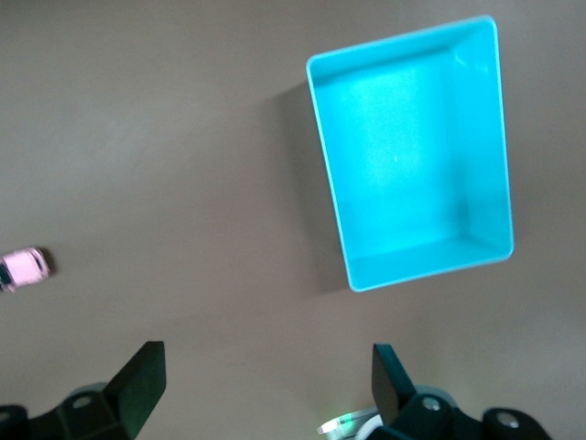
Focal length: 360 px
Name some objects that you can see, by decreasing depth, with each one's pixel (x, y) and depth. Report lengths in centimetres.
pink toy car: [24, 267]; 56.5 cm
blue plastic bin: [411, 129]; 56.4 cm

